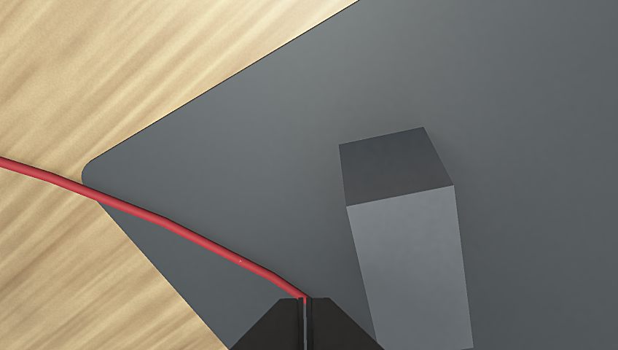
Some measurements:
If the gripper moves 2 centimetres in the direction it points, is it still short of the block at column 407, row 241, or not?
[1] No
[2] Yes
[2] Yes

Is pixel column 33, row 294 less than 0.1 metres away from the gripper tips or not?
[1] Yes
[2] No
[2] No

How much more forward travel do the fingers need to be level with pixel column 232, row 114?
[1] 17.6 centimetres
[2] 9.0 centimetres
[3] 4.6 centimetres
[2] 9.0 centimetres

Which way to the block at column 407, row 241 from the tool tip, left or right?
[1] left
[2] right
[2] right

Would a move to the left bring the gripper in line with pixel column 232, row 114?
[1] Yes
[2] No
[1] Yes

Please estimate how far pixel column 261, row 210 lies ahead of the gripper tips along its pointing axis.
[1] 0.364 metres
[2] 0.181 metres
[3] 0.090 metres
[3] 0.090 metres

